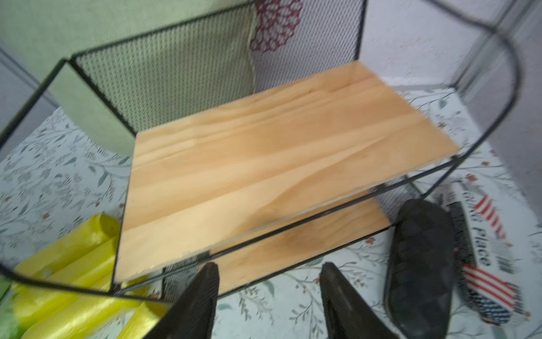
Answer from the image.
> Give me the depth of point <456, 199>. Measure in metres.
0.265m.
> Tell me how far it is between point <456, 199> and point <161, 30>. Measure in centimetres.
40.7cm.
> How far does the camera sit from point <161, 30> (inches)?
7.0in.
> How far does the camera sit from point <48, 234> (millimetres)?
366mm.
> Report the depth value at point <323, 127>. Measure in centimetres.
18.9cm.
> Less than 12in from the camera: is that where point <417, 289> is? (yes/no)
Yes.
